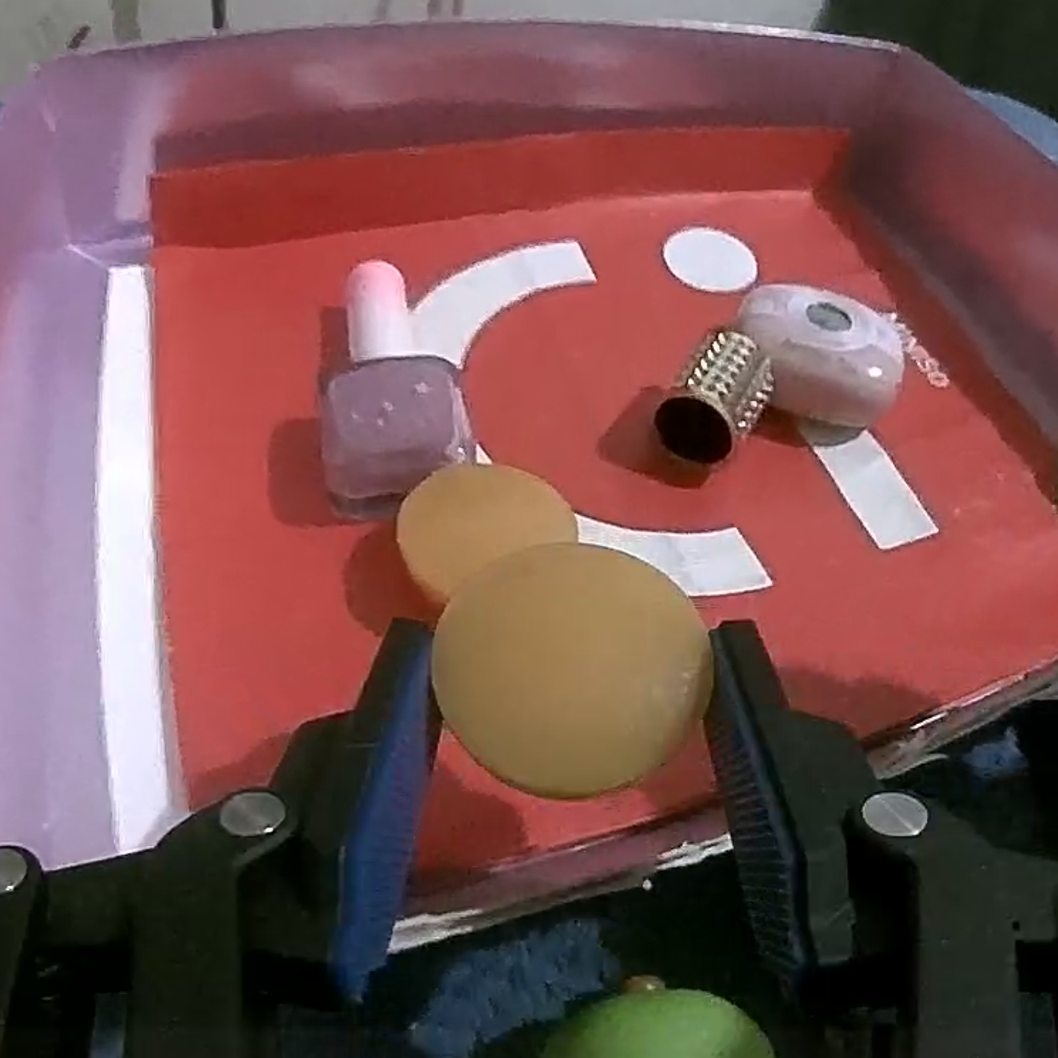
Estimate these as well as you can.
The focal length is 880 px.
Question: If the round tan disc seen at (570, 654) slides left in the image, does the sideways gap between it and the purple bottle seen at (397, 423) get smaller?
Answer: Yes.

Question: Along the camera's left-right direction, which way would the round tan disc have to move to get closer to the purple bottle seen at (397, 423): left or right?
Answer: Left.

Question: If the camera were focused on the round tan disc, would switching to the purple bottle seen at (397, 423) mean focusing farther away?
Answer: Yes.

